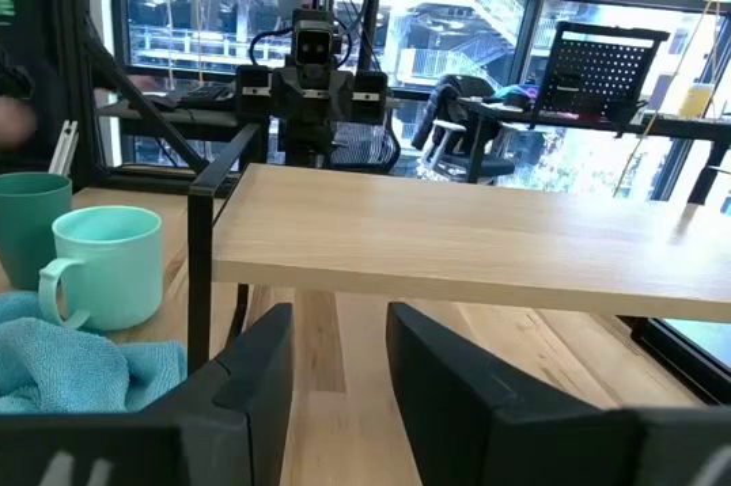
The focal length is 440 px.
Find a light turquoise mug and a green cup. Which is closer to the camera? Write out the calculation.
Light turquoise mug: at (108, 269), depth ≈ 34.9 cm
Green cup: at (26, 198), depth ≈ 38.6 cm
Compare the depths: 34.9 < 38.6
Closer to the camera: light turquoise mug
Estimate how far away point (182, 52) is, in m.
3.510
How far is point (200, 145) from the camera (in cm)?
118.0
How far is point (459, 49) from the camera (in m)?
3.456
